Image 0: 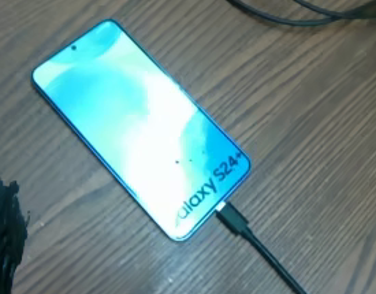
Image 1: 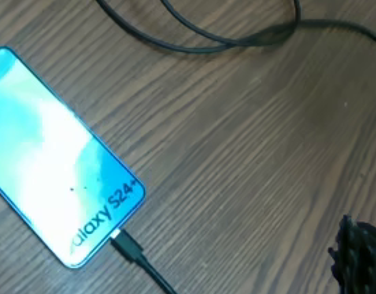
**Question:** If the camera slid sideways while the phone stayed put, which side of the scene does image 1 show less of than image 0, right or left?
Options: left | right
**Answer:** left

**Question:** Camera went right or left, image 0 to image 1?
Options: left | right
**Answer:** right

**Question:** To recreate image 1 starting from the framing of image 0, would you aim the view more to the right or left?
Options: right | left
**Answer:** right

